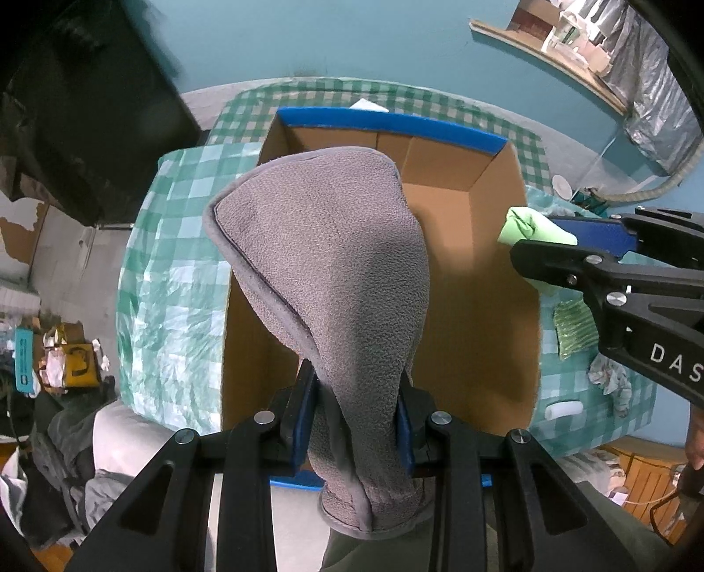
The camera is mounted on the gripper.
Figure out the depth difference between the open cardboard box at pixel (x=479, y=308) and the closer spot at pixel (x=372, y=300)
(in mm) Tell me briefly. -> About 172mm.
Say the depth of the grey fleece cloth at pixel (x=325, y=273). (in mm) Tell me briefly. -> Looks like 101mm.
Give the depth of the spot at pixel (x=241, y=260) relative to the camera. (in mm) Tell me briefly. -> About 114mm.
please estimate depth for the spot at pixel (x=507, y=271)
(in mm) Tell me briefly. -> 219mm from the camera.
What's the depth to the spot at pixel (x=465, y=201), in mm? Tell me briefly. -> Roughly 303mm.
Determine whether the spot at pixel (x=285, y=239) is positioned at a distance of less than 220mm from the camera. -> Yes.
